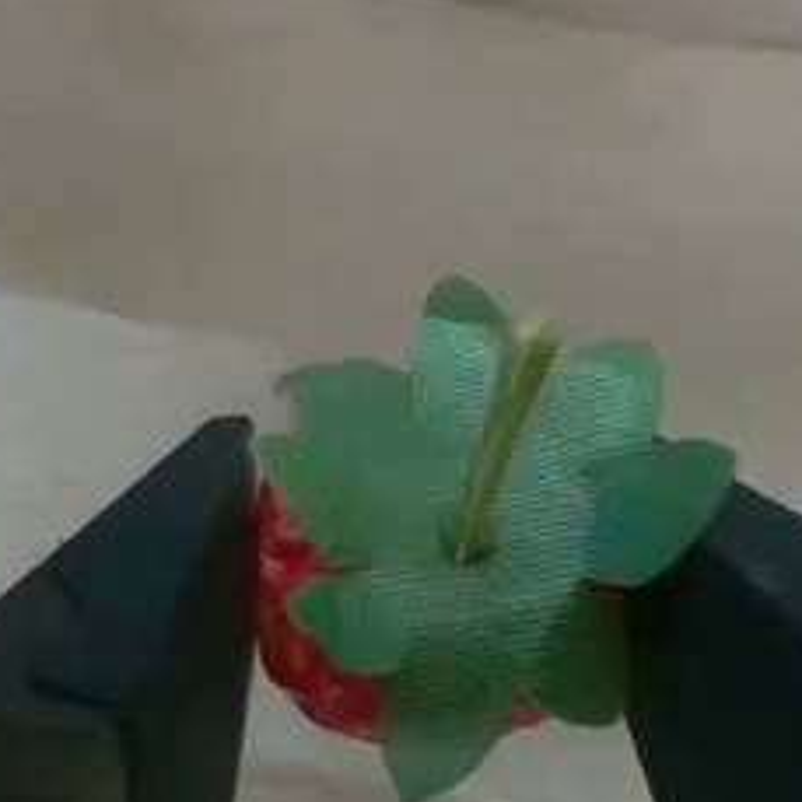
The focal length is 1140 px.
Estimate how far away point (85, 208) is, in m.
0.111
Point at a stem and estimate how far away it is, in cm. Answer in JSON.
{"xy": [534, 351], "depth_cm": 8.4}
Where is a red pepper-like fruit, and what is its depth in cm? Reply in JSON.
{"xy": [337, 698], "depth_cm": 8.5}
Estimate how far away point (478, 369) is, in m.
0.085
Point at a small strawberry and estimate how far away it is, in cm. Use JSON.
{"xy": [478, 499], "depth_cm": 8.3}
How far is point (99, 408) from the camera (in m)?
0.115
